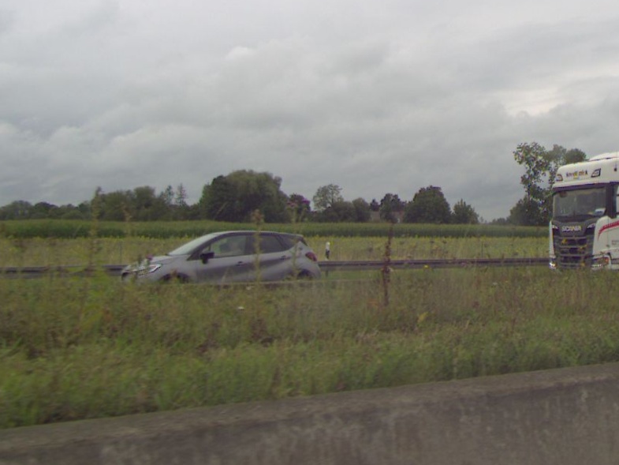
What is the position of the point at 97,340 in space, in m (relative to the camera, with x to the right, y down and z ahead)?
(-1.00, 0.49, 3.90)

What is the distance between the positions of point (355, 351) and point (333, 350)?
14 cm

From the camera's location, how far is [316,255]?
16.7 m

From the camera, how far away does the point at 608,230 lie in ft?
67.2

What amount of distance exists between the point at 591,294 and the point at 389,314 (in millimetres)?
1704

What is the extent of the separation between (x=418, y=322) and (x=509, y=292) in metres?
1.16

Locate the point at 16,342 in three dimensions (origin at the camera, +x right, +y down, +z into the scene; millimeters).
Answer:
(-1334, 485, 3840)

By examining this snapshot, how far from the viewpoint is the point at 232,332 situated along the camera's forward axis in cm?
404

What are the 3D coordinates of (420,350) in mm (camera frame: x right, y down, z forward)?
(471, 472, 3239)

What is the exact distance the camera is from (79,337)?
155 inches

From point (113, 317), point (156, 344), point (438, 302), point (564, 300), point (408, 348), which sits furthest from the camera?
point (564, 300)

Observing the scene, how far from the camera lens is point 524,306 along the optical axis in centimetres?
482

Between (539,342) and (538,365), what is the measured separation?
183 mm

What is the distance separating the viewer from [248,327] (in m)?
4.12

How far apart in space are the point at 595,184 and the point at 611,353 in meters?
19.2

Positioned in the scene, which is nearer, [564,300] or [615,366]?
[615,366]

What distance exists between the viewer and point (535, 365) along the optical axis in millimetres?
2940

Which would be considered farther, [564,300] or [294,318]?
[564,300]

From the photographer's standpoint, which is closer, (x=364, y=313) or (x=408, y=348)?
(x=408, y=348)

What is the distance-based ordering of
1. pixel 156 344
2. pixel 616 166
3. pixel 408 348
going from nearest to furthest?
pixel 408 348
pixel 156 344
pixel 616 166

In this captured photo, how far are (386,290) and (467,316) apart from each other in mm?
921

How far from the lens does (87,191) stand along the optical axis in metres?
4.08

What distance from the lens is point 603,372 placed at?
9.12 ft
